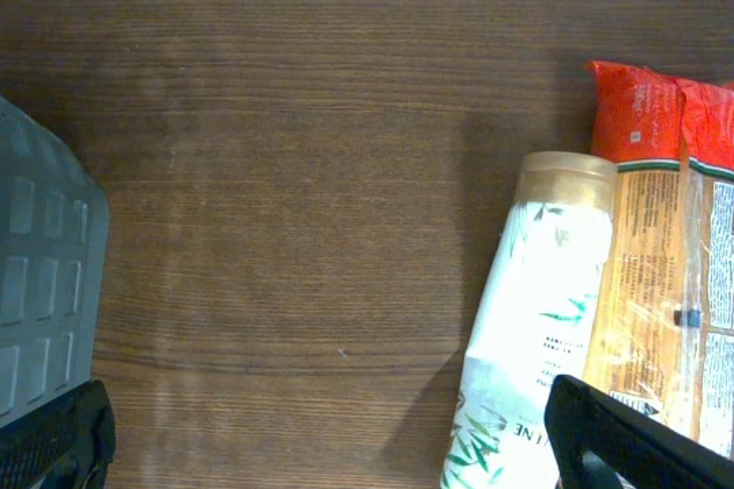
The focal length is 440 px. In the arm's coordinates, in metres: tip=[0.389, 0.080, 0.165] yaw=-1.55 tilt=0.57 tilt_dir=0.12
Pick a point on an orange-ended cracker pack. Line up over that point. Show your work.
Orange-ended cracker pack: at (674, 121)
Spot straight below the gripper: (348, 333)
Offset right in the picture ≈ 0.171 m
Offset up in the picture ≈ 0.114 m
Picture right, in the arm's axes = (cos(yaw), sin(yaw)) = (cos(-1.55), sin(-1.55)) = (0.021, -1.000)
Picture up, in the arm's axes = (-sin(yaw), cos(yaw)) = (1.000, 0.021)
Move = offset right × picture right + offset up × picture up = 0.171 × (0.021, -1.000) + 0.114 × (1.000, 0.021) = (0.118, -0.169) m
New position = tip + move = (0.389, 0.080) + (0.118, -0.169) = (0.507, -0.089) m
Distance to move = √(0.118² + (-0.169)²) = 0.206 m
Lined up before moving (within 0.02 m)? 0.206 ≥ 0.02, so no
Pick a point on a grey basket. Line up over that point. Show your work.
Grey basket: at (2, 215)
Spot straight below the gripper: (348, 333)
Offset right in the picture ≈ -0.131 m
Offset up in the picture ≈ 0.053 m
Picture right, in the arm's axes = (cos(yaw), sin(yaw)) = (cos(-1.55), sin(-1.55)) = (0.021, -1.000)
Picture up, in the arm's axes = (-sin(yaw), cos(yaw)) = (1.000, 0.021)
Move = offset right × picture right + offset up × picture up = -0.131 × (0.021, -1.000) + 0.053 × (1.000, 0.021) = (0.050, 0.132) m
New position = tip + move = (0.389, 0.080) + (0.050, 0.132) = (0.439, 0.212) m
Distance to move = √(0.050² + 0.132²) = 0.141 m
Lined up before moving (within 0.02 m)? 0.141 ≥ 0.02, so no
